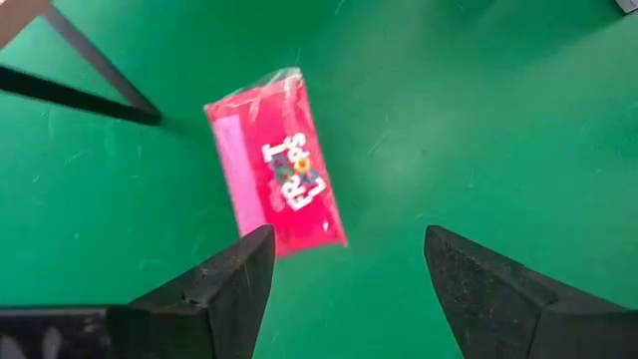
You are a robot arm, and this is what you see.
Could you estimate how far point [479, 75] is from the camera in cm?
Maybe 25.7 centimetres.

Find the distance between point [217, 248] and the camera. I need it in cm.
Roughly 25.2 centimetres from the viewpoint.

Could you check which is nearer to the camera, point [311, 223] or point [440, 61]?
Should be point [311, 223].

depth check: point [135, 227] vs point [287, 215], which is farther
Point [135, 227], by depth.

